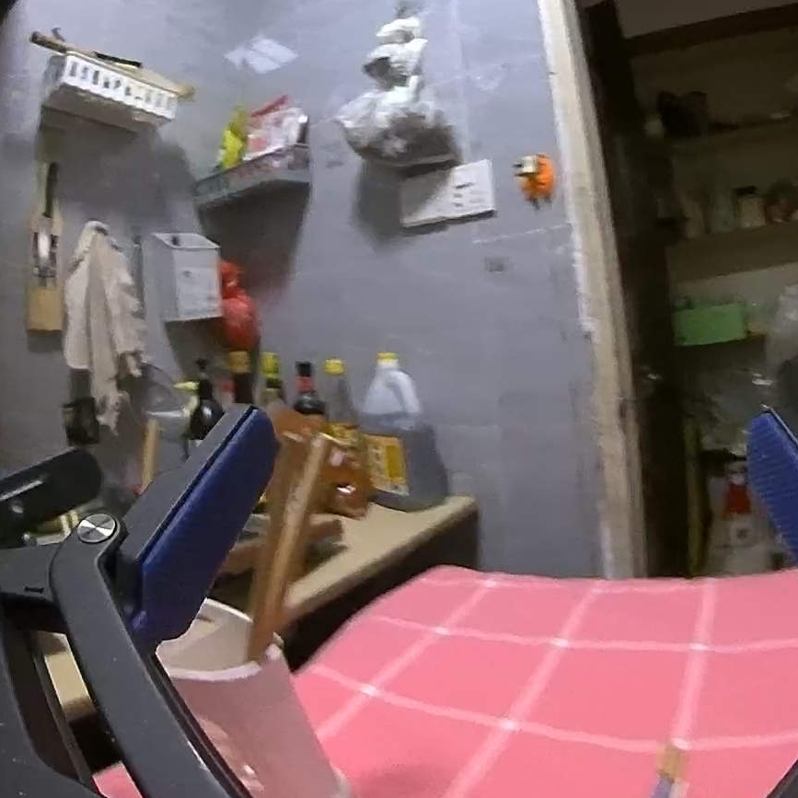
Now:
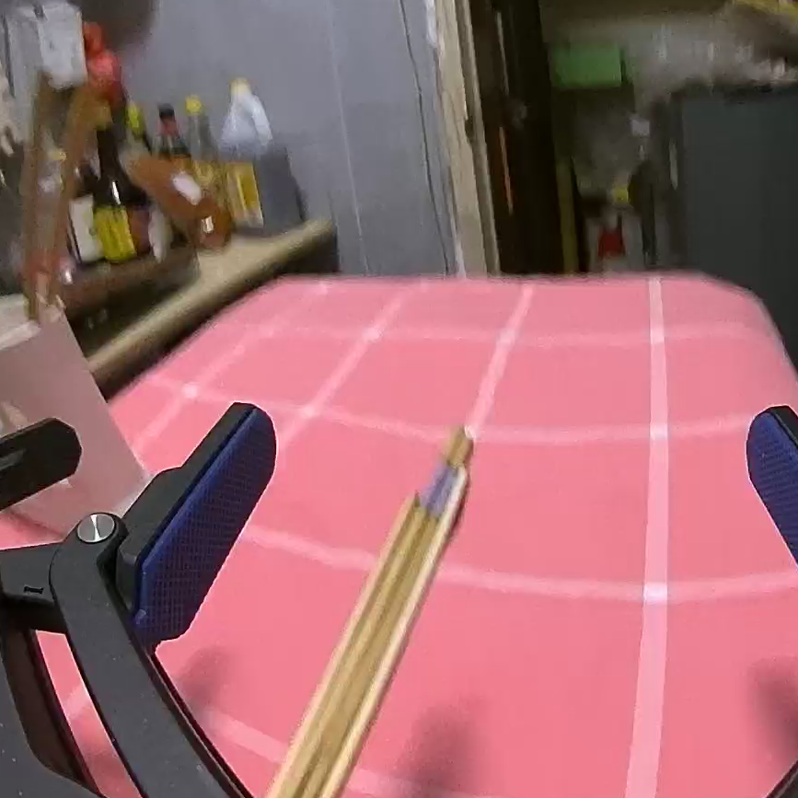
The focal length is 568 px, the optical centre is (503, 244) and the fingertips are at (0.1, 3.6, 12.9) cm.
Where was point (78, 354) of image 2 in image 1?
[290, 688]
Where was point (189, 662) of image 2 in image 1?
out of view
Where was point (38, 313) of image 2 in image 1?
[259, 653]
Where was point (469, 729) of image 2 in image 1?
out of view
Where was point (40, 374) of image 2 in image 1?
[254, 706]
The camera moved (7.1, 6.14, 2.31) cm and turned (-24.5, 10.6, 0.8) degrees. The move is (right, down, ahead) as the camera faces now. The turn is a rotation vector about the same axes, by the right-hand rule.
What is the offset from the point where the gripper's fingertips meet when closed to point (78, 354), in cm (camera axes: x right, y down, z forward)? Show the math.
In image 1: (290, 688)
Lens distortion: too large to triangulate
Depth ≈ 21.9 cm
Right of the camera ≈ -21.1 cm
Down from the camera ≈ 5.5 cm
From the fingertips = (right, down, depth) − fingertips = (-21.1, 5.5, 21.9) − (0.1, 3.6, 12.9) = (-21.2, 1.9, 9.0) cm
If I closed now, would that point be between the fingertips? no
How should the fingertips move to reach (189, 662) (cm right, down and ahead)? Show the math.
In image 1: out of view, so can't triangulate
Depth ≈ 15.8 cm
Right of the camera ≈ -13.0 cm
Down from the camera ≈ 17.2 cm
From the fingertips = (right, down, depth) − fingertips = (-13.0, 17.2, 15.8) − (0.1, 3.6, 12.9) = (-13.1, 13.6, 2.9) cm
If I closed now, would that point be between the fingertips? no
